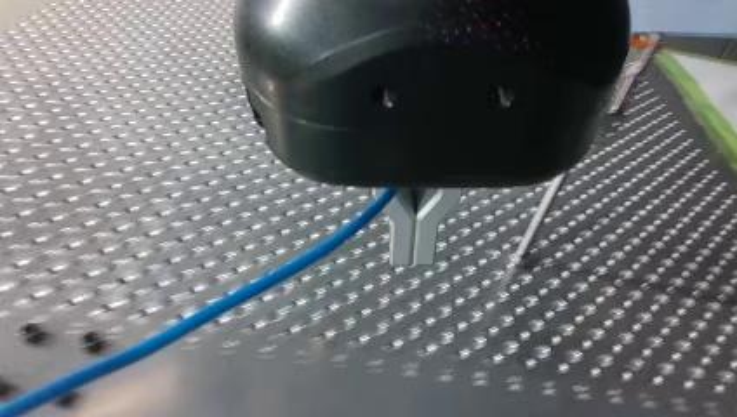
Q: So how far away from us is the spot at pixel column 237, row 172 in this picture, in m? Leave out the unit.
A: 0.401
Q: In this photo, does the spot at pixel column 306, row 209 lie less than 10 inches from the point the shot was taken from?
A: no
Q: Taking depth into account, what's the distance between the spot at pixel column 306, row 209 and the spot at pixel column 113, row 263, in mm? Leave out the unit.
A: 131
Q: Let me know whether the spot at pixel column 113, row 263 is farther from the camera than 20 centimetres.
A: yes
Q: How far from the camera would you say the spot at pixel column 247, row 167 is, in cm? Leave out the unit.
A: 40.6
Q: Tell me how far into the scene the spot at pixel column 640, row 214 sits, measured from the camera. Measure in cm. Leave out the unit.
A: 44.9
